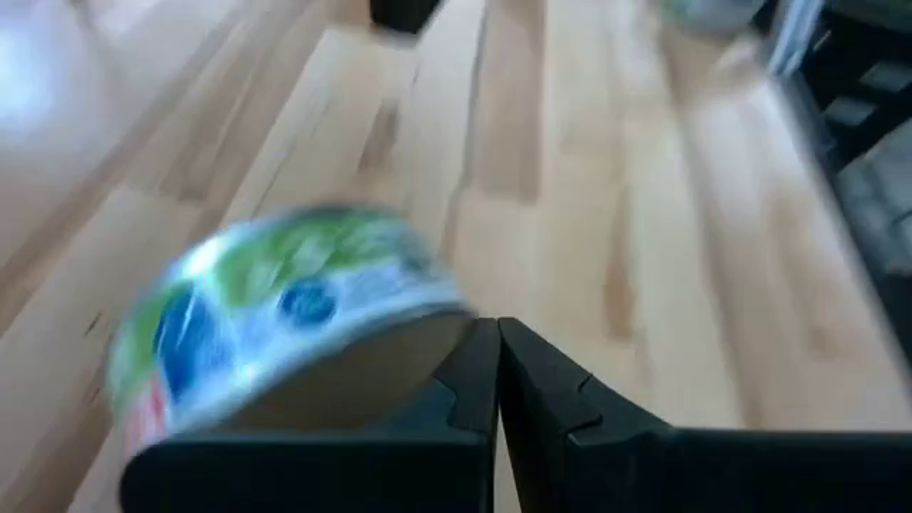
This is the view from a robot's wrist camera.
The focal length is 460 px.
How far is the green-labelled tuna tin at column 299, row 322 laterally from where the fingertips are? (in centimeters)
Left by 3.8 centimeters.
